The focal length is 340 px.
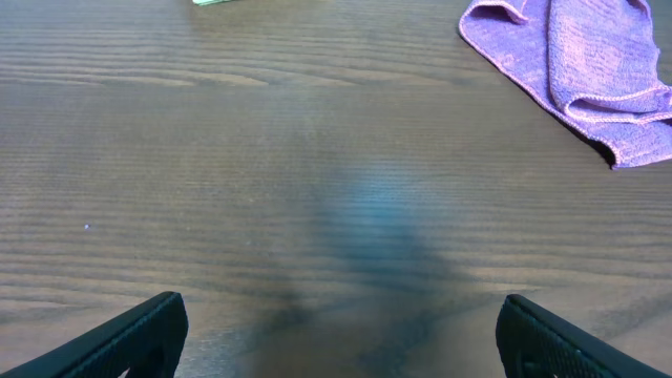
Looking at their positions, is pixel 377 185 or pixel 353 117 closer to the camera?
pixel 377 185

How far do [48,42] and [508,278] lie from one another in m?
0.430

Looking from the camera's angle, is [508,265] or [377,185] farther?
[377,185]

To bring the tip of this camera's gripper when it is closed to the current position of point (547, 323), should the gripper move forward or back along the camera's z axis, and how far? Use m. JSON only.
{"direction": "back", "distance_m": 0.022}

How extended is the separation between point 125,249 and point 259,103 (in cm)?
14.4

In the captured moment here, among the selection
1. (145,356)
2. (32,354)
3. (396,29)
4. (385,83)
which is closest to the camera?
(145,356)

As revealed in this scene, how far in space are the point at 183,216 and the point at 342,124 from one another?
133 mm

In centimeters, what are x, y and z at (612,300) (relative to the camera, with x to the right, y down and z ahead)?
(16.1, 6.6, 19.9)

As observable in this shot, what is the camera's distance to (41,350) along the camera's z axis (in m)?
0.175

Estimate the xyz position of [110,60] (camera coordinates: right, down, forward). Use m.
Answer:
(-0.204, -0.115, 0.301)

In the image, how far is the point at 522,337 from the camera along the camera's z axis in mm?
82

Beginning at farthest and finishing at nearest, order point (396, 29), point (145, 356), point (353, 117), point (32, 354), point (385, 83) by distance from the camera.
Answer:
point (396, 29) → point (385, 83) → point (353, 117) → point (32, 354) → point (145, 356)

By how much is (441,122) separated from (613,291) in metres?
0.158

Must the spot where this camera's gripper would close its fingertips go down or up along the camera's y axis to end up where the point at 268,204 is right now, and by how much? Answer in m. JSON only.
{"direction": "up", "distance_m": 0.024}

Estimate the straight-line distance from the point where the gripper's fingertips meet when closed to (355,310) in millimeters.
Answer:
103

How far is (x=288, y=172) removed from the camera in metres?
0.241

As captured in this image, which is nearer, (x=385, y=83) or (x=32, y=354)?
(x=32, y=354)

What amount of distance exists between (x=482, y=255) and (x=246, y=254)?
0.146 metres

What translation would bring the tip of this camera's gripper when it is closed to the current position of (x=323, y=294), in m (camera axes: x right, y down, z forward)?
(-0.008, 0.027, 0.100)

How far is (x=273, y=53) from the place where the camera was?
0.314m

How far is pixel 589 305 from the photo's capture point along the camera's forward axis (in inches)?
7.75

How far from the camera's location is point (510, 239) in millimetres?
218

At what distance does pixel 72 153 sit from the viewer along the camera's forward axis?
0.244 m

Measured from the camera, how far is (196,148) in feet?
0.820

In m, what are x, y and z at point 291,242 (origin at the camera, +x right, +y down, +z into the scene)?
(-0.030, 0.033, 0.212)

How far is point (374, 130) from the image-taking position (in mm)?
266

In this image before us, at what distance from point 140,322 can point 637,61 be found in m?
0.409
